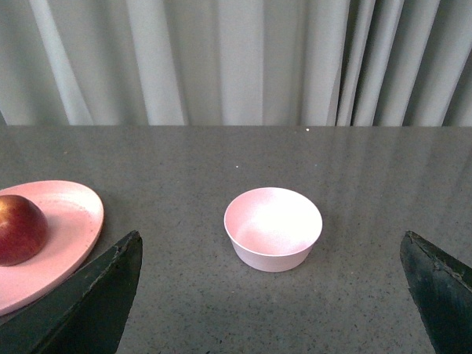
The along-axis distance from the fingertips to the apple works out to 7.9in.
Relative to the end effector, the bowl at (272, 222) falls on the right.
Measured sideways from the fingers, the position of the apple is 10.6in to the left.
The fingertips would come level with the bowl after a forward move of 10.6in.
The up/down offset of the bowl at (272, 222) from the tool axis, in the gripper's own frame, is 8.5in down.
